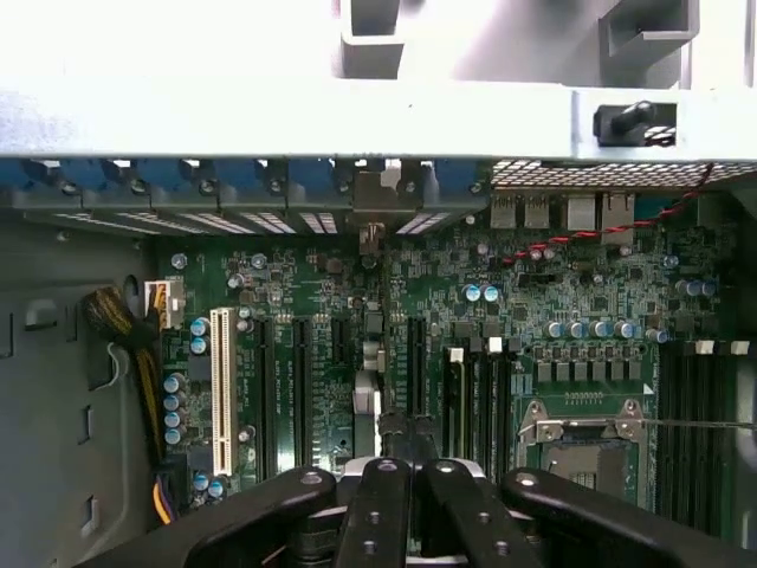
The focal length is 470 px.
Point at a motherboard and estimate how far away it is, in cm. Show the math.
Pixel: (526, 354)
Opposite edges: (162, 359), (673, 364)
Size in the image = √((673 − 162)² + (364 − 359)²) = 511 px
Real size ≈ 28.0 cm
Distance from the camera = focal length × real size ÷ size in the image = 470 × 28.0 ÷ 511 = 25.8 cm
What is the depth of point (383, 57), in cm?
23.8
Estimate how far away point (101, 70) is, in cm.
25.2
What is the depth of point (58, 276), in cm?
17.1
